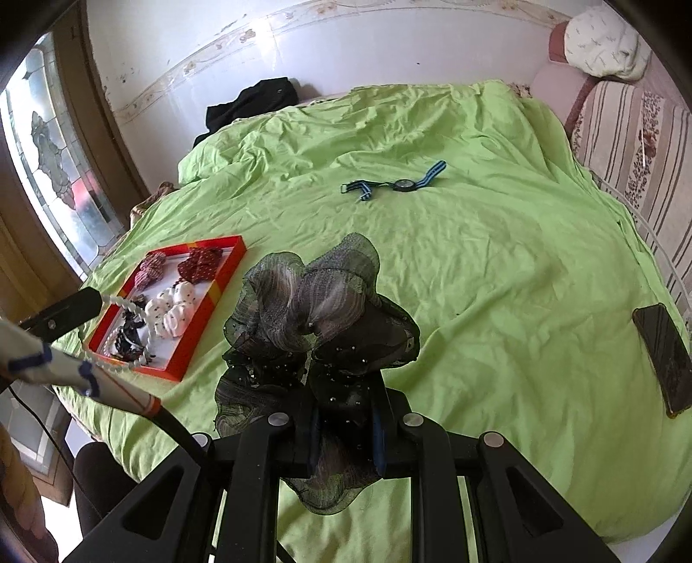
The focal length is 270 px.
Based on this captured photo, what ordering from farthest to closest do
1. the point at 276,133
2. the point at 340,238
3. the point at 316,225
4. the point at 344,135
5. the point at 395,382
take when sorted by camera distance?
the point at 276,133
the point at 344,135
the point at 316,225
the point at 340,238
the point at 395,382

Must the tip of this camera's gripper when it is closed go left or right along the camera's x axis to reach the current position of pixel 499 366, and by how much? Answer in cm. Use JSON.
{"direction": "right", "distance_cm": 14.4}

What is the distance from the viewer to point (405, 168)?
0.514 m

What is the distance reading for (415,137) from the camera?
19.19 inches

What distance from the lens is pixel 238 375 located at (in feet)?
0.347

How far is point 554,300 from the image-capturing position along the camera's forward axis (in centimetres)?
23.9

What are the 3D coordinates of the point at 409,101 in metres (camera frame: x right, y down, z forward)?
(0.160, -0.465, 0.484)

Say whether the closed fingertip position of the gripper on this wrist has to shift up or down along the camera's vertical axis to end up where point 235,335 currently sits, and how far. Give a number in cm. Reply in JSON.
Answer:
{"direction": "up", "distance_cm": 2.1}

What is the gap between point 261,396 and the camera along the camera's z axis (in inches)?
4.01

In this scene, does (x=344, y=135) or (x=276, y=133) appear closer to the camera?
(x=344, y=135)

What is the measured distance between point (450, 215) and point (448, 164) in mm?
179

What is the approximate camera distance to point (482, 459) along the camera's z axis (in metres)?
0.057

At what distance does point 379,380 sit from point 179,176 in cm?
98.8

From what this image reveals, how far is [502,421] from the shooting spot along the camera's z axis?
0.172 meters

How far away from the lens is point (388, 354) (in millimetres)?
91

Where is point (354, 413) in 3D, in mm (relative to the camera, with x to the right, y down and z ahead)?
(4, 40, 86)

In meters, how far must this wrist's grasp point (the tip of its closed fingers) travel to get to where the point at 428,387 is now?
0.122

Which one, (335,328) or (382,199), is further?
(382,199)

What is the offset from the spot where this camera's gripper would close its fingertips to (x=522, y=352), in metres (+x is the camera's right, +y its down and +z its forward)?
(0.177, 0.016, 0.084)

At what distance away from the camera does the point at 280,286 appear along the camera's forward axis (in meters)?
0.094

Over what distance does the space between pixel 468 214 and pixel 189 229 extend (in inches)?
23.71

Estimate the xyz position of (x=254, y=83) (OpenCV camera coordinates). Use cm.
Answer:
(-32.1, -78.3, 69.3)

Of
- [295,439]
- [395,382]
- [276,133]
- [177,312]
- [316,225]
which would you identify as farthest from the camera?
[276,133]

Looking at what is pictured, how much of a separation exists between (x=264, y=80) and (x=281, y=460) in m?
1.029

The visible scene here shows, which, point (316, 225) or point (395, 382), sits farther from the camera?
point (316, 225)

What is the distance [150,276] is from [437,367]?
19.42 inches

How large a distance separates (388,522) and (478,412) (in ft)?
0.376
